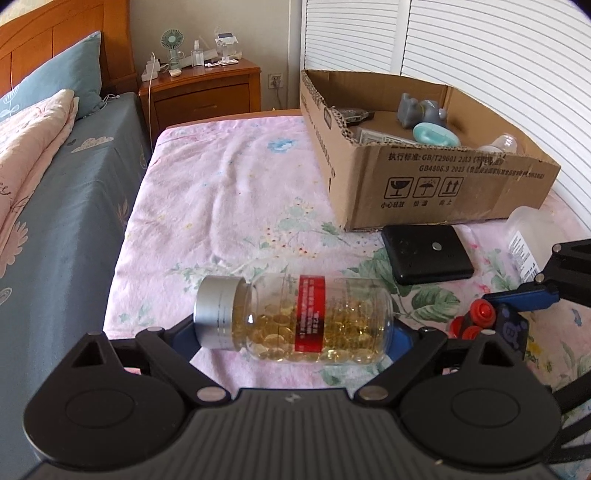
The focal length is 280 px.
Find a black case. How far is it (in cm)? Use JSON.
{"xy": [417, 259], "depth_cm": 18.2}
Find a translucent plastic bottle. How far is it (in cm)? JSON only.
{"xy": [284, 317], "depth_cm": 11.4}
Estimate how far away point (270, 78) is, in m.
1.304
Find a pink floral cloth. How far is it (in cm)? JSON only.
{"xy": [232, 195], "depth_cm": 24.0}
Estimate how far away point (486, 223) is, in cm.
21.9
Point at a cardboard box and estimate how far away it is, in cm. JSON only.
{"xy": [378, 185], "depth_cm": 17.7}
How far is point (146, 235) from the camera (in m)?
0.206
